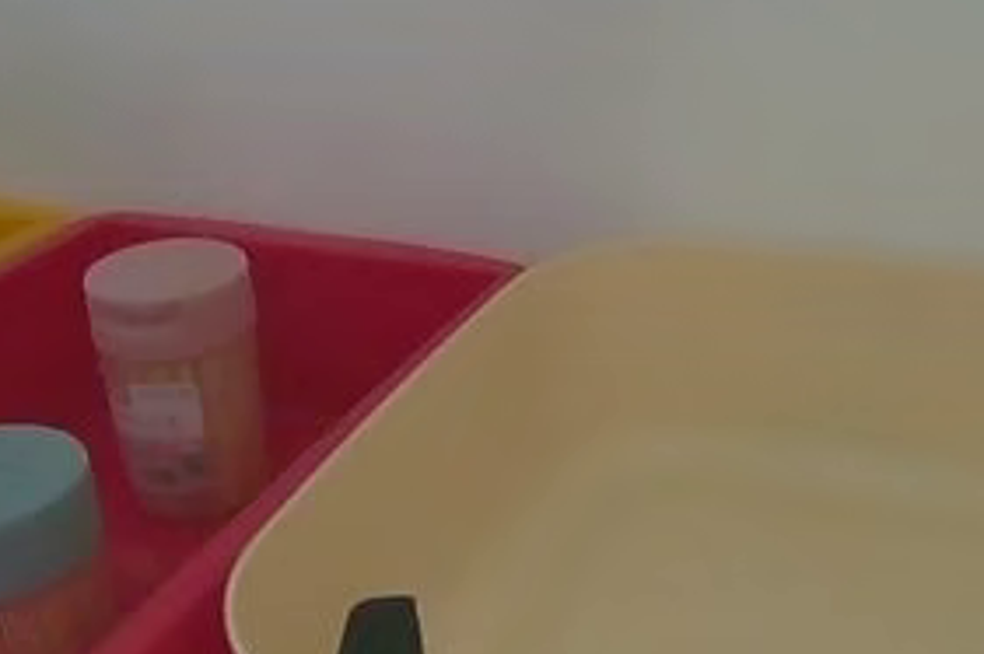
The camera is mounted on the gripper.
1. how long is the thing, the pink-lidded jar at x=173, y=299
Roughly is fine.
about 9 cm
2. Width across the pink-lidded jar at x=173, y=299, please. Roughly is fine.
about 5 cm
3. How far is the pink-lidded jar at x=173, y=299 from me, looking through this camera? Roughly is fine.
about 41 cm
